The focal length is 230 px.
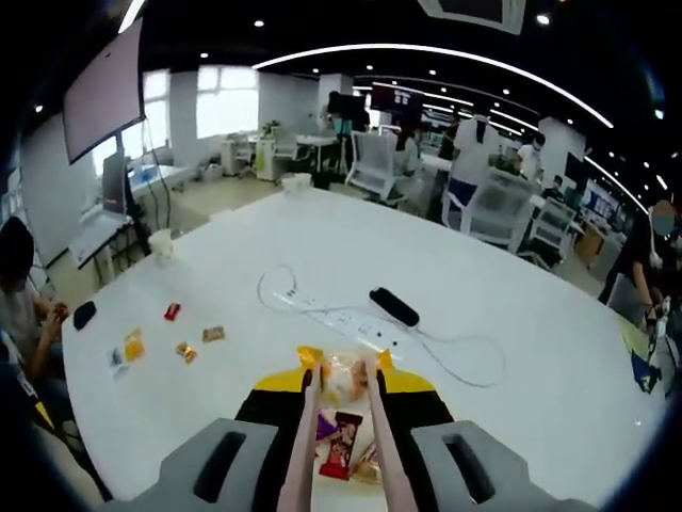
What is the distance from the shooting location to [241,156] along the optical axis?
3.752 m

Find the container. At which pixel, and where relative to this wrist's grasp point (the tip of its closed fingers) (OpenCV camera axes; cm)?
(343, 453), offset (-1.2, 17.7, 7.7)

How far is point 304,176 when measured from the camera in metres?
0.926

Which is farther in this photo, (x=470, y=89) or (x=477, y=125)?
(x=470, y=89)

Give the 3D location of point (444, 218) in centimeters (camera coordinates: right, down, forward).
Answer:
(77.6, -35.3, 159.9)

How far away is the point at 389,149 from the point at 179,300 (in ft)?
5.519

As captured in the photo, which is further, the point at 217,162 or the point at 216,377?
the point at 217,162

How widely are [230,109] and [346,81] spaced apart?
10.152 ft

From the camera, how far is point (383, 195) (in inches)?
72.38

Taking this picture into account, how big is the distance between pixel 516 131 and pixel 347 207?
606.7 cm

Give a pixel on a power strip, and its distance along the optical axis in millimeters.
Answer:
(341, 318), 423 millimeters

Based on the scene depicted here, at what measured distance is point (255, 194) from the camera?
123.82 inches

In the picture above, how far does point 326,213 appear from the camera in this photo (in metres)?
0.802

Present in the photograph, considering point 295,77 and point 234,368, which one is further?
point 295,77

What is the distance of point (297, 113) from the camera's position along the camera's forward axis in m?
5.094

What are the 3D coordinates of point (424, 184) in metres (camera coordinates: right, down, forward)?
(0.888, -0.882, 2.279)

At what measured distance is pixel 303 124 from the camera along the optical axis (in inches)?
212.30

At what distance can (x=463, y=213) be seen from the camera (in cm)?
132.1

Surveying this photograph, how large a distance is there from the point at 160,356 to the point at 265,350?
21.6 centimetres
